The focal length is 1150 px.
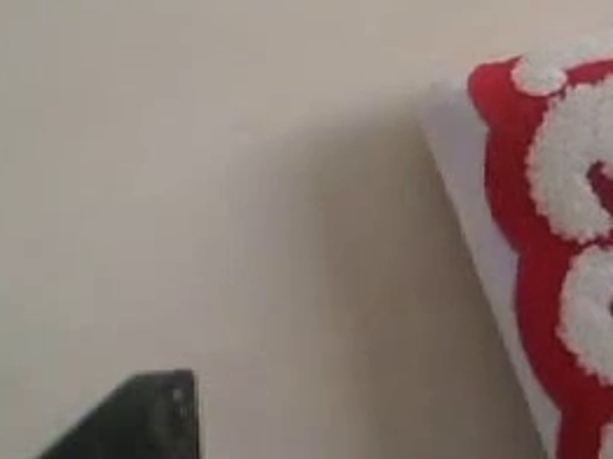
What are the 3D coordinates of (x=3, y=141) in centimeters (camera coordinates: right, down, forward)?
(-8.0, -2.4, 31.9)

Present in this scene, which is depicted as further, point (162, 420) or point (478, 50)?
point (478, 50)

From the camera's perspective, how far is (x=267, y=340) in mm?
307

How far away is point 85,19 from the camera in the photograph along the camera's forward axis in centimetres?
32.5

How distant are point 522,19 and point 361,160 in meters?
0.06

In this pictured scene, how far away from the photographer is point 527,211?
0.883 ft

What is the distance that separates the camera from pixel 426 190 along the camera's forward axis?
31.3 cm

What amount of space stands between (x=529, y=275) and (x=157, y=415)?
0.17m

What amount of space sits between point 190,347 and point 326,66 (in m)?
0.08

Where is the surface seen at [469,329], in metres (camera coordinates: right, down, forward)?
(0.043, 0.027, 0.305)

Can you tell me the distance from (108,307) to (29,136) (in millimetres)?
51

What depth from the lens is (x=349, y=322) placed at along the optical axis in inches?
12.09

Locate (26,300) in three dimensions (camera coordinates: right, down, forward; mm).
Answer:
(-71, 18, 311)

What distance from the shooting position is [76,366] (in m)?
0.31

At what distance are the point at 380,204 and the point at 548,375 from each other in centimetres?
7.3

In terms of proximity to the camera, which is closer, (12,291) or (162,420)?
(162,420)

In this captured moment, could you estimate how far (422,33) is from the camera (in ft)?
1.05

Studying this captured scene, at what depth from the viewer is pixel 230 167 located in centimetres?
31.6

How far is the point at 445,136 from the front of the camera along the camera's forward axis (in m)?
0.29

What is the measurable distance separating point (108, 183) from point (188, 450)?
207 millimetres
